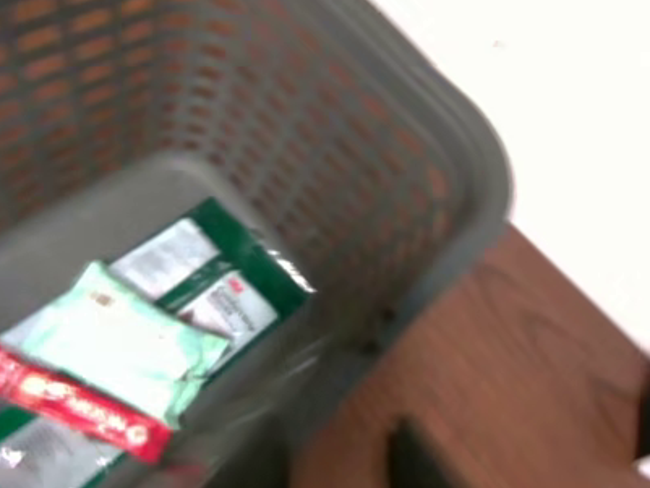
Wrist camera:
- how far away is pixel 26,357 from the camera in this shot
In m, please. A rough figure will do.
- I'd estimate 0.41 m.
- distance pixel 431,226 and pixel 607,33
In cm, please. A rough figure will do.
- The distance is about 29 cm.
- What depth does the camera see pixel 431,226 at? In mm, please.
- Its depth is about 351 mm.
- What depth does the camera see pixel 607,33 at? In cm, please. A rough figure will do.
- It's roughly 48 cm from the lens.
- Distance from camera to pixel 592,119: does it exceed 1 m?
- No
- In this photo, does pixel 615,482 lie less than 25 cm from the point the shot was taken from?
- No
